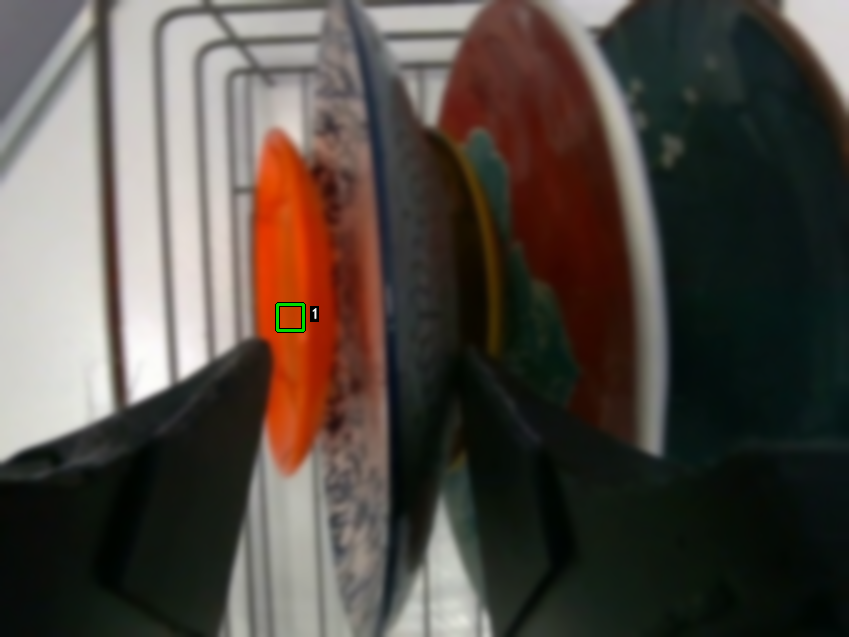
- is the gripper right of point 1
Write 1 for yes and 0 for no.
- 1
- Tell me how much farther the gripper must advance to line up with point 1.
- About 0.041 m.
